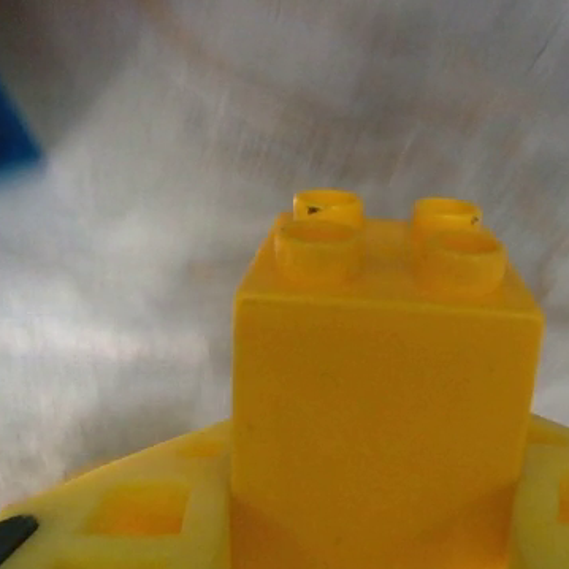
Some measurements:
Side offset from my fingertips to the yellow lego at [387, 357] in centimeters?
right 0.2
